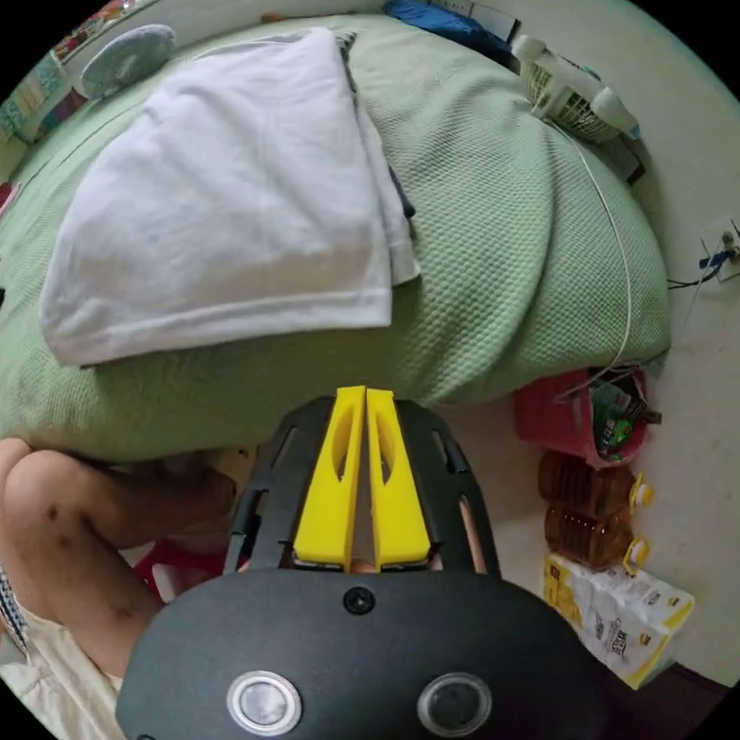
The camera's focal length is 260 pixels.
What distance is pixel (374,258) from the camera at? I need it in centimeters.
18.1 cm.
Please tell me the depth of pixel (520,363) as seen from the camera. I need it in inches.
9.7 in.
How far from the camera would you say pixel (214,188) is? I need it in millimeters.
145 mm.
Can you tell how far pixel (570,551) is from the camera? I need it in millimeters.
571 mm.
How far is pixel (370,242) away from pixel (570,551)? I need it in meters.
1.011 m.
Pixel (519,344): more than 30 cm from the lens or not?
Nope.
